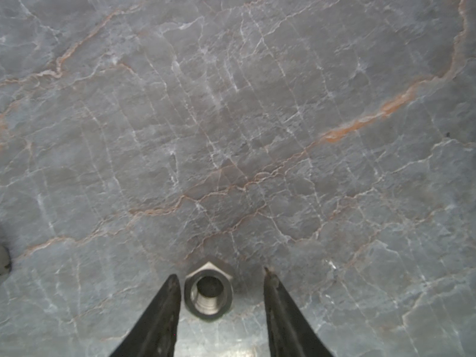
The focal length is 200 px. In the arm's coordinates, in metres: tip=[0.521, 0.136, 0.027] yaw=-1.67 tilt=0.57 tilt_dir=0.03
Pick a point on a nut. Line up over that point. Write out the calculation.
Nut: pixel (208, 290)
Where the gripper would land: (218, 283)
Offset right in the image ≈ -0.005 m
Offset up in the image ≈ -0.007 m
Image right, in the arm's axes = (cos(yaw), sin(yaw)) = (cos(-1.67), sin(-1.67)) = (-0.099, -0.995)
Image up, in the arm's axes = (-sin(yaw), cos(yaw)) = (0.995, -0.099)
Move = offset right · image right + offset up · image up = -0.005 · (-0.099, -0.995) + (-0.007) · (0.995, -0.099) = (-0.006, 0.006) m
New position = tip + move = (0.521, 0.136) + (-0.006, 0.006) = (0.515, 0.142) m
Length of the move = √((-0.006)² + 0.006²) = 0.008 m
Lined up to begin with (within 0.02 m)? 0.008 < 0.02, so yes
